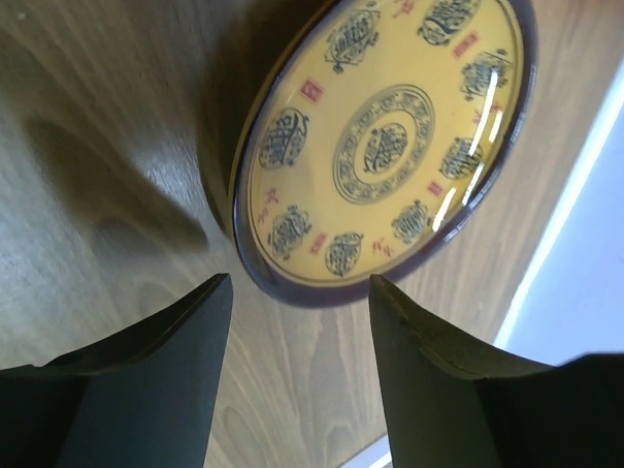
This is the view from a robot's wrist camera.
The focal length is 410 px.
Q1. In this picture, how far from the camera is the yellow-brown patterned plate @ column 386, row 136?
A1. 0.169 metres.

Q2. Is the surface at column 47, row 260 or is the surface at column 477, row 344 the farther one from the camera?
A2. The surface at column 47, row 260 lies farther out.

Q3. the depth at the surface at column 604, row 112?
A3. Roughly 0.288 metres from the viewpoint.

